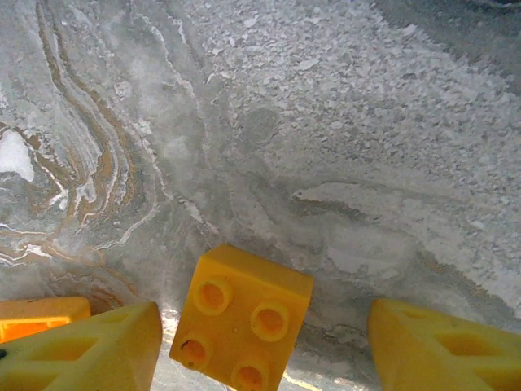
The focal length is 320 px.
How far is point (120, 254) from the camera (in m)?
0.112
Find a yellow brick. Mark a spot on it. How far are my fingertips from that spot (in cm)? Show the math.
Where the fingertips would meet: pixel (265, 316), depth: about 9.3 cm
Yellow brick: pixel (247, 303), depth: about 8.2 cm
Forward = object depth - fingertip depth = 8.2 - 9.3 = -1.1 cm
Right of the fingertips: about -0.5 cm
Down from the fingertips: about -0.8 cm
Distance = sqrt(forward^2 + right^2 + down^2) = sqrt((-1.1)^2 + (-0.5)^2 + (-0.8)^2) = 1.4 cm
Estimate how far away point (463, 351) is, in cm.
7.2
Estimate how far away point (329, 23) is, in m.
0.094
